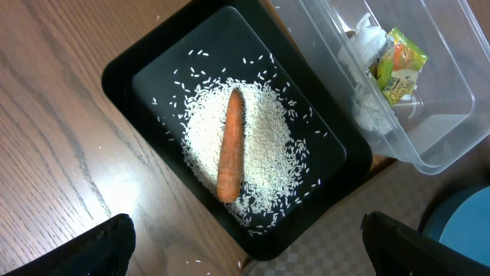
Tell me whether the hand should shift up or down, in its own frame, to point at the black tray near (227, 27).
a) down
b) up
b) up
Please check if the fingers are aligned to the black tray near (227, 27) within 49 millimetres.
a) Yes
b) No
b) No
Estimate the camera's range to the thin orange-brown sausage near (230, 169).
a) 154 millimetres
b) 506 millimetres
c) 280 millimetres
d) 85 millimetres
c) 280 millimetres
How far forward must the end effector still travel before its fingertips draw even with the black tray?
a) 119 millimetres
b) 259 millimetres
b) 259 millimetres
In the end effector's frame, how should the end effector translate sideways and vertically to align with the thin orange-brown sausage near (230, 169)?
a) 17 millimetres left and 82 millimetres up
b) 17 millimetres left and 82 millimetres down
b) 17 millimetres left and 82 millimetres down
